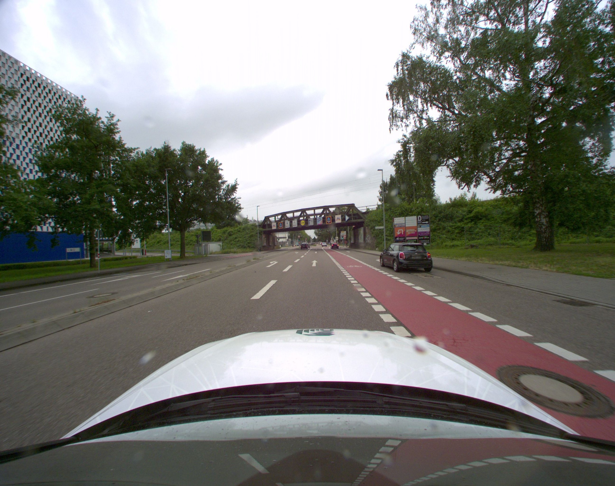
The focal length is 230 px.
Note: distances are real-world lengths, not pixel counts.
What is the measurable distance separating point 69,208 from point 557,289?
104 feet

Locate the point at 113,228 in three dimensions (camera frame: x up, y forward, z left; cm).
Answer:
(140, 2491, 2145)

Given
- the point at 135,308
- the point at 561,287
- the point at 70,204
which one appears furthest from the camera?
the point at 70,204

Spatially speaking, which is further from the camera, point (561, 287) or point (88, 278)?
point (88, 278)

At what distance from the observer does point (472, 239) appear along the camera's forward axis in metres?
25.8

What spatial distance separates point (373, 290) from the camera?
7.06 meters

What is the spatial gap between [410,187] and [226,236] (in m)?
51.6

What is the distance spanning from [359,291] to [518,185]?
48.6 feet

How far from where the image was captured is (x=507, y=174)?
49.2 ft

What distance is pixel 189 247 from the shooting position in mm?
64679

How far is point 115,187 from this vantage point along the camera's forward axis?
20.8 metres

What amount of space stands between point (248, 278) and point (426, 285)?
22.7ft

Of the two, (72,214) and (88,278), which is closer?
(88,278)

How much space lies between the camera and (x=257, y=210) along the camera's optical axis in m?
51.3

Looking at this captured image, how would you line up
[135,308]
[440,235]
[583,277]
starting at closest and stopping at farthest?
[135,308]
[583,277]
[440,235]

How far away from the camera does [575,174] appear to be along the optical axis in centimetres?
1278

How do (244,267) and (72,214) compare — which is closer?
(244,267)

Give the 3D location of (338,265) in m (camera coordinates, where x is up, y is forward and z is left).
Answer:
(-1.52, 14.96, -1.71)

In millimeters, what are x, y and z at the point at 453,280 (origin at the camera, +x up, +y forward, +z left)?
(-1414, 8423, -5166)

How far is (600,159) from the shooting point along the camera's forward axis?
11.9 meters

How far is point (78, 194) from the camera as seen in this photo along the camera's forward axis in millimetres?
20903

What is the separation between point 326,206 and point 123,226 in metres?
32.1

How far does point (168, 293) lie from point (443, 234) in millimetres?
30173
